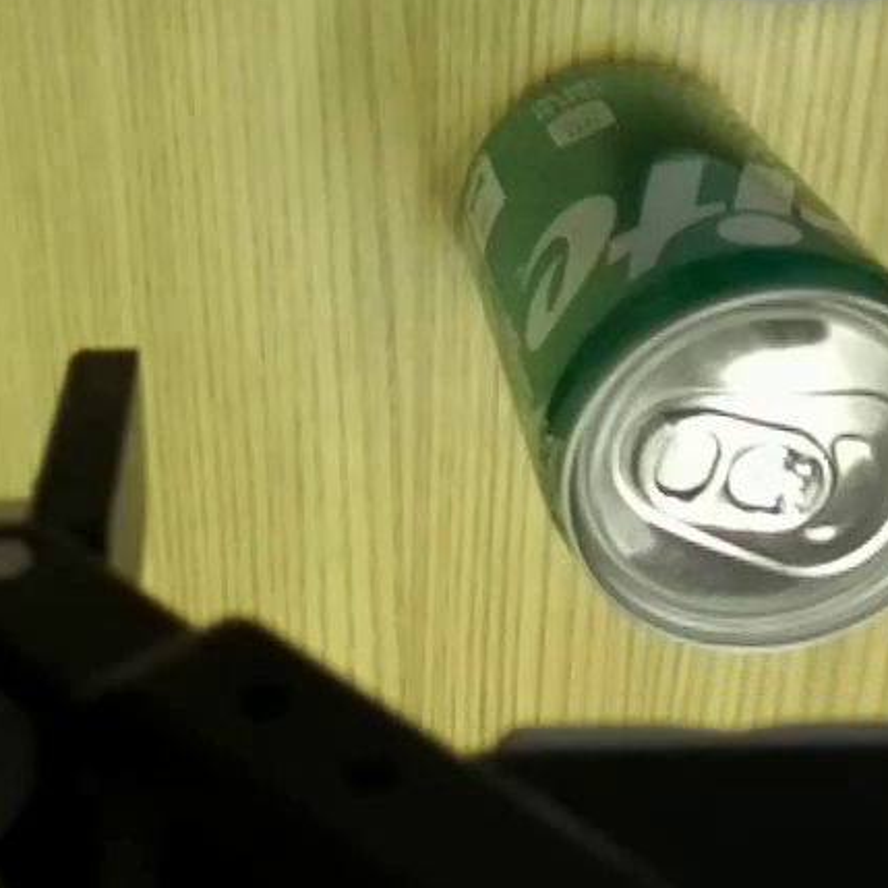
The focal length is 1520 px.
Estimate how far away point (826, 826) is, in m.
0.09
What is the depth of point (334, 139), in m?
0.28
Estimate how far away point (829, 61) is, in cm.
27.6
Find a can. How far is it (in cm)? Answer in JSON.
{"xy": [690, 270], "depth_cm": 19.8}
